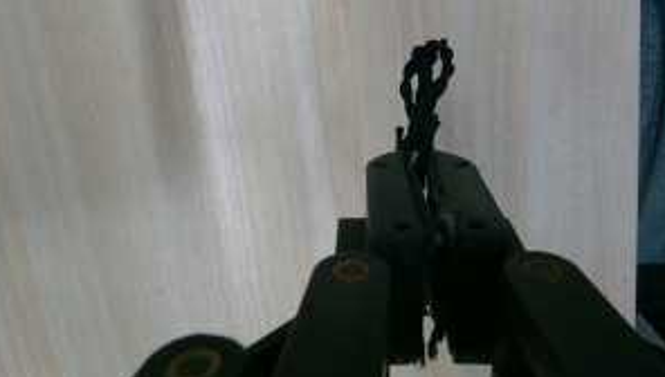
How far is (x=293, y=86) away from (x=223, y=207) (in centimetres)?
4.7

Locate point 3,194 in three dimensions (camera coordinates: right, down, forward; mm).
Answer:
(-105, 1, 166)

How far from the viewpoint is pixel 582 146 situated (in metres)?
0.164

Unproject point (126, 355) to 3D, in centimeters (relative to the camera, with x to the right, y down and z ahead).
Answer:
(-7.2, 5.9, 18.3)

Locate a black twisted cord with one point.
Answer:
(423, 99)

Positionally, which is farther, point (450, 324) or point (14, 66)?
point (14, 66)

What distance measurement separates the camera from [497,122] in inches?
6.36

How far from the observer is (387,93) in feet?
0.520

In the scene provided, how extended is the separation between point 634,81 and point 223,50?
140 mm

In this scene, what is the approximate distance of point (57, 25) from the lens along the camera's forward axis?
6.00 inches

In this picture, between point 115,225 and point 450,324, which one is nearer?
point 450,324

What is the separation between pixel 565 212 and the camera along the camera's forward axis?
0.561ft

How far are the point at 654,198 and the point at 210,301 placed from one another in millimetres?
205

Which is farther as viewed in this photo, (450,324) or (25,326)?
(25,326)

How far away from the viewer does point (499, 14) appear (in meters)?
0.152

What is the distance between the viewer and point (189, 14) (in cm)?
15.2

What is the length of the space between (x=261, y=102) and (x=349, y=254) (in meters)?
0.093

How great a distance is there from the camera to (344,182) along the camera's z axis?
6.56 inches
